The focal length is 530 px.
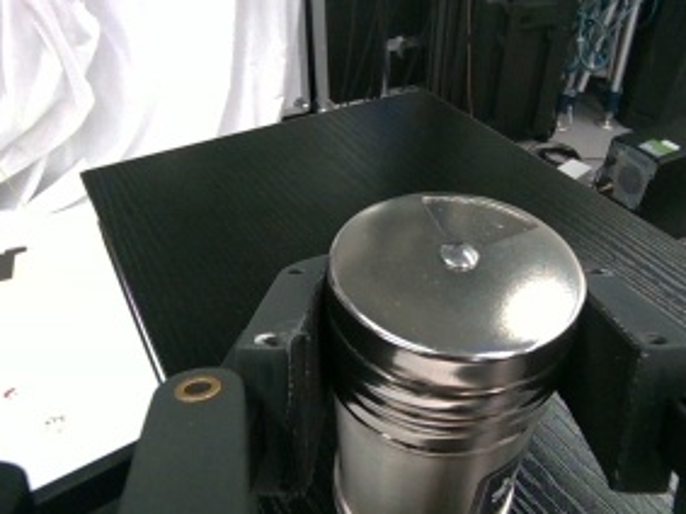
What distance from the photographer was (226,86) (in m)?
1.71

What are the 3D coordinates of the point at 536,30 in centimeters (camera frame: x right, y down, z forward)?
(66.7, -78.0, 176.6)

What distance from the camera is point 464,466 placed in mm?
72

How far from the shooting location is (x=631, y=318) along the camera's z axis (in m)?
0.07

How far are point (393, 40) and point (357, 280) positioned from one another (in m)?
2.04

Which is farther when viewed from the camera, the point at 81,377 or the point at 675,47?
the point at 675,47

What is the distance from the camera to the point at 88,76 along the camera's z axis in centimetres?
159.5

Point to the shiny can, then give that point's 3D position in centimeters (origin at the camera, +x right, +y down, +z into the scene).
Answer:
[449, 379], at (1.3, 1.5, 6.2)

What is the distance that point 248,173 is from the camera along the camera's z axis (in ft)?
0.84

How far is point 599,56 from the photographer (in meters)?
2.00

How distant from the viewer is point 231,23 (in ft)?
5.32

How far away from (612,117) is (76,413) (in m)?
2.43

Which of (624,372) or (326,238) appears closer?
(624,372)

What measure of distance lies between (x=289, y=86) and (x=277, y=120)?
134 millimetres

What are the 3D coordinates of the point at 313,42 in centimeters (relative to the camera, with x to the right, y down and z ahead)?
(-9.6, -73.7, 183.9)

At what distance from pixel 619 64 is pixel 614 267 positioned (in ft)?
7.51

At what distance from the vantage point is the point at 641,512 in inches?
4.96

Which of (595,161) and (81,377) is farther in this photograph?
(595,161)
